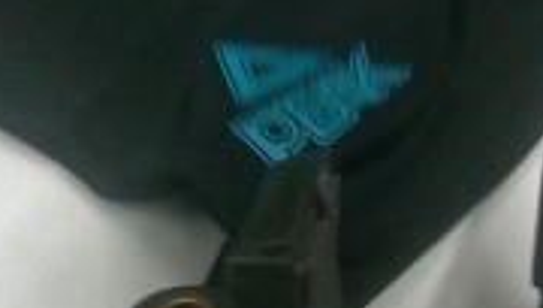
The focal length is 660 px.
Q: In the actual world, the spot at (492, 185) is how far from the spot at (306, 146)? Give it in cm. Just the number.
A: 3.3
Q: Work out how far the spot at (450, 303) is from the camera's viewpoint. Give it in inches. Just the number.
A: 4.4
